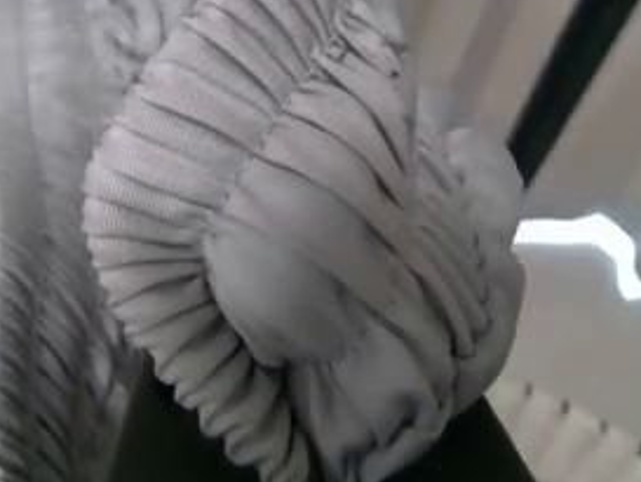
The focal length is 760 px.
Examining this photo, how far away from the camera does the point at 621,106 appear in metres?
1.16

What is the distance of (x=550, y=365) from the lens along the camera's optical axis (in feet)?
4.28

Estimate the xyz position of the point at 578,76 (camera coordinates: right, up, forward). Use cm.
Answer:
(9.6, 6.2, 29.6)

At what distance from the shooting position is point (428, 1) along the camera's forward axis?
1.06 m

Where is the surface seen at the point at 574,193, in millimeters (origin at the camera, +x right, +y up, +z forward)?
(418, 82, 1331)

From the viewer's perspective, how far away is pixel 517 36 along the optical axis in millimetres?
1088

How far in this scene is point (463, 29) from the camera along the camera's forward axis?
1.09 m

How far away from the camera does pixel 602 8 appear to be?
261 millimetres

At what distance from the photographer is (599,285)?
1.40 metres

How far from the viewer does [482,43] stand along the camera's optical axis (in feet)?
3.63

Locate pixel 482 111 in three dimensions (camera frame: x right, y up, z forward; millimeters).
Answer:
(248, 203, 1214)

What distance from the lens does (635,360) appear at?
4.413 feet
